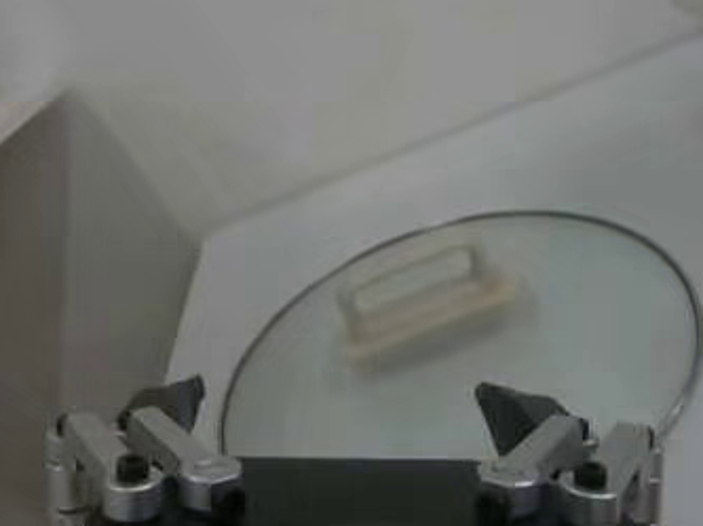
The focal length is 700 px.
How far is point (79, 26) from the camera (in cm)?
63.8
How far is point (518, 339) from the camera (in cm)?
39.1
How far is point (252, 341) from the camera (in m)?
0.495
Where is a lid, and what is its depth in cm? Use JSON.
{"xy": [535, 301], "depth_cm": 41.4}
